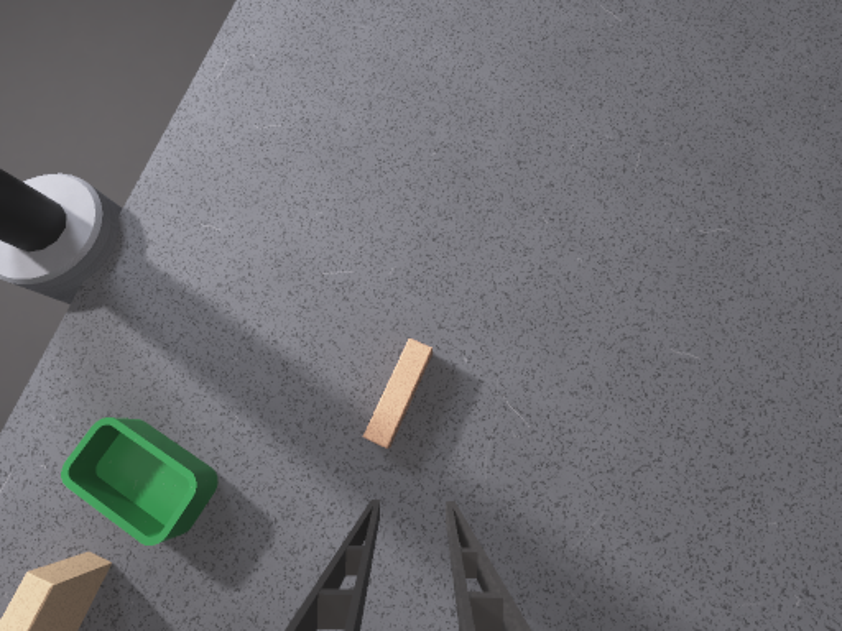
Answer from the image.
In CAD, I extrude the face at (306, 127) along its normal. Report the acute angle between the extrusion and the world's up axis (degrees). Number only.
0
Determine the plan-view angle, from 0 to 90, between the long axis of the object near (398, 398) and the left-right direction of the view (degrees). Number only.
66
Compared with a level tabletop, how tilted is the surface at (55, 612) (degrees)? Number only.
90
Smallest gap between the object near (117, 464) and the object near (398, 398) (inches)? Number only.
4
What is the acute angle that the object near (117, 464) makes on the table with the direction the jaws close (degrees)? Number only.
29
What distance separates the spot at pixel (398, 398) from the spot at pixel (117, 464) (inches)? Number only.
7
